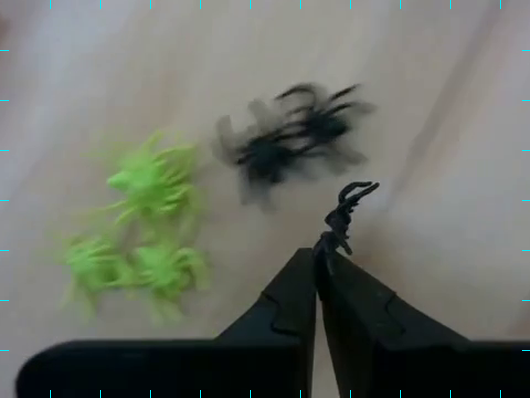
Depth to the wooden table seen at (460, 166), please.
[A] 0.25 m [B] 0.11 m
B
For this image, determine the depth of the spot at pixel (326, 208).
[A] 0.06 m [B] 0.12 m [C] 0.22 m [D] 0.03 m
B
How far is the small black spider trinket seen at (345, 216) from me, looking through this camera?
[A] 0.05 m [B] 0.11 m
B
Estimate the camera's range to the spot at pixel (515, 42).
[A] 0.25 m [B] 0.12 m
B
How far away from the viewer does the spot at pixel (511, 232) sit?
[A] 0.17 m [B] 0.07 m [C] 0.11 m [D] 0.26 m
C
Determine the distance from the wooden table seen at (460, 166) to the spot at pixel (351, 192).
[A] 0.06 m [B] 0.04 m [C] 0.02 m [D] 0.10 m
B
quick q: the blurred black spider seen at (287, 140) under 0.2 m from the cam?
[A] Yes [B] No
A
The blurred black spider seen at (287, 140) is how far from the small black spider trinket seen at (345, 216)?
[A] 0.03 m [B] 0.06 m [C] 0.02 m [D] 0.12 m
A
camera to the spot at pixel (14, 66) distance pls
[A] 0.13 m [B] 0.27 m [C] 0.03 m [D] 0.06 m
A
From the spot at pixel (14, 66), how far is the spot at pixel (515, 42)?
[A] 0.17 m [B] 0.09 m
A
